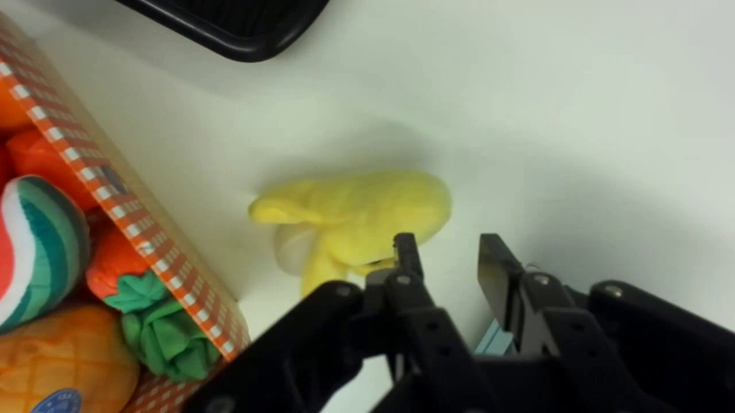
Prompt: Distance, the spot at pixel x=135, y=242 to the watermelon slice at pixel x=43, y=246?
Response: about 5 cm

Prompt: Distance, the spot at pixel x=647, y=57 to the spot at pixel x=97, y=51?
Response: about 39 cm

Prompt: Distance, the spot at pixel x=302, y=131 to the spot at pixel x=343, y=27?
Response: about 8 cm

Prompt: Distance, the spot at pixel x=151, y=183 to the spot at pixel x=356, y=243?
Response: about 15 cm

Prompt: Is the spot at pixel x=151, y=183 further away from the camera than the watermelon slice at pixel x=43, y=246?
Response: yes

